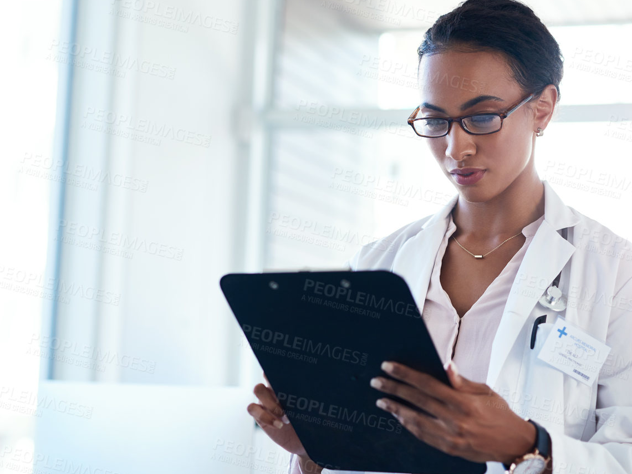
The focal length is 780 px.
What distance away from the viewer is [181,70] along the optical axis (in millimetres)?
3505

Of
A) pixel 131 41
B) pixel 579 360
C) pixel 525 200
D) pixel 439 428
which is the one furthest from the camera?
pixel 131 41

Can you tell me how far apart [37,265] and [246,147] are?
144 centimetres

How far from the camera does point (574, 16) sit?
377 cm

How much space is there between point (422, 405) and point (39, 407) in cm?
98

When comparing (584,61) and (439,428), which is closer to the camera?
(439,428)

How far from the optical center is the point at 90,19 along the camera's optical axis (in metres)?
3.15

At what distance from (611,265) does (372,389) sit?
0.59m

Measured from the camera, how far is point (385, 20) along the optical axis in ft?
13.3

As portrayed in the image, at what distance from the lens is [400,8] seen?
4.05 m

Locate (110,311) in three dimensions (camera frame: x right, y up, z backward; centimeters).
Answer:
(-80, -29, -303)

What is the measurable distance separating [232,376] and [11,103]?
1.77 meters

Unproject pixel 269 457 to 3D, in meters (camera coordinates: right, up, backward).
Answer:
(-0.21, -1.02, -3.59)

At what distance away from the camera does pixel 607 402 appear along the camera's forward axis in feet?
4.42

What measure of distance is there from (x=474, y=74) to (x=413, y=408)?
2.25ft

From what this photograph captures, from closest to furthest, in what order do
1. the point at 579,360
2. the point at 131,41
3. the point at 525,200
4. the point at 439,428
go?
1. the point at 439,428
2. the point at 579,360
3. the point at 525,200
4. the point at 131,41

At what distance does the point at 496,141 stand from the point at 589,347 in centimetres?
42

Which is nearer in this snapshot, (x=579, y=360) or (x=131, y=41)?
(x=579, y=360)

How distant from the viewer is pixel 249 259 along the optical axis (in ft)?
13.4

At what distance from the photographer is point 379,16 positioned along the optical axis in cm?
406

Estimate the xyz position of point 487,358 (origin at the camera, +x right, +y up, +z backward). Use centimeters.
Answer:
(32, -23, -144)

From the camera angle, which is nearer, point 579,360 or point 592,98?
point 579,360

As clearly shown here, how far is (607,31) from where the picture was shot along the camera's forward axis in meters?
3.72
